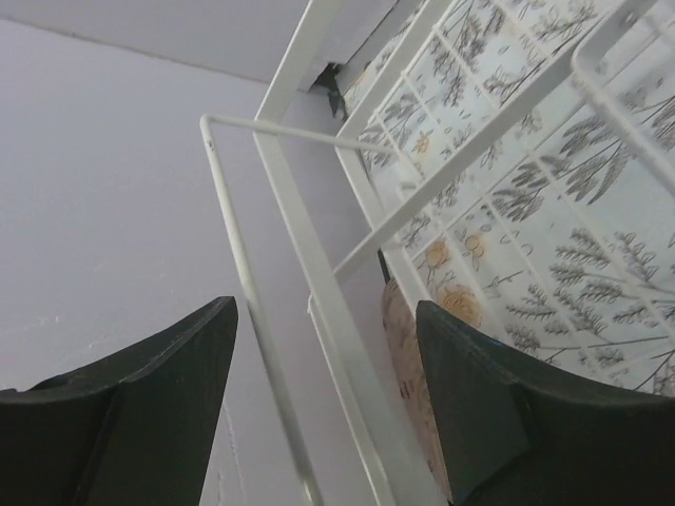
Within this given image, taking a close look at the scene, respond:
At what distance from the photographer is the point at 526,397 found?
68 millimetres

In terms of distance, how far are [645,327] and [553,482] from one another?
14.6 cm

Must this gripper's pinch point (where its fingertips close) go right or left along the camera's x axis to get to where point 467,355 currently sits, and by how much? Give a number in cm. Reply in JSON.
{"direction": "right", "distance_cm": 3.3}

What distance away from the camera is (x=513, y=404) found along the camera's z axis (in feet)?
0.235

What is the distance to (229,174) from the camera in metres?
0.291

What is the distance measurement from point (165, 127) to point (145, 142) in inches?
0.81

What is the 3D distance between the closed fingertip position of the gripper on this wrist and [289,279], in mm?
140

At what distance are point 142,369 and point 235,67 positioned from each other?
29.7 centimetres

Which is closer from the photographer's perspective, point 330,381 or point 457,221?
point 457,221

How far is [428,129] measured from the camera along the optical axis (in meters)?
0.260

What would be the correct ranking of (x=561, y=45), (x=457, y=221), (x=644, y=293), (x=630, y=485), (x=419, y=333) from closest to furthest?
1. (x=630, y=485)
2. (x=419, y=333)
3. (x=644, y=293)
4. (x=561, y=45)
5. (x=457, y=221)

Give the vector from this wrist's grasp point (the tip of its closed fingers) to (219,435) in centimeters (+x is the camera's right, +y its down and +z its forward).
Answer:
(-5.8, 7.9, 7.4)

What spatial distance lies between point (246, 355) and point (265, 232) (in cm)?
8.7

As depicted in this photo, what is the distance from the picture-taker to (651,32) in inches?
6.57

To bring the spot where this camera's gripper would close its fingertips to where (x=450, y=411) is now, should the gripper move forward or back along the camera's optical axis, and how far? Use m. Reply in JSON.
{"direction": "back", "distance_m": 0.041}

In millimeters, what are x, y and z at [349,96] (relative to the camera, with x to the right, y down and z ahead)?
(16, -125, 322)

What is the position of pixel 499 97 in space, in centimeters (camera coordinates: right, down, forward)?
(9.1, -8.6, 22.0)

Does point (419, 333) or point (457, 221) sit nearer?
point (419, 333)

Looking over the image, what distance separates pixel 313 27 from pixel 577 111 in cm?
12.6

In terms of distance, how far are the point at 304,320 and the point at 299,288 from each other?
23mm

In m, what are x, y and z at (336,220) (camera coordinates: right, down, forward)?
(0.006, -0.029, 0.334)

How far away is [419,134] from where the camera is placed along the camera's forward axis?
0.265 metres

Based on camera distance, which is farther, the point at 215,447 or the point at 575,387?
the point at 215,447

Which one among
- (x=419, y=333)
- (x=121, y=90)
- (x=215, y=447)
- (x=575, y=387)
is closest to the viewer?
(x=575, y=387)

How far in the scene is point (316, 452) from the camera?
0.252 m

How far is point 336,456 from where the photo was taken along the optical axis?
10.18 inches

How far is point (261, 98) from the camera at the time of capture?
33.8 cm
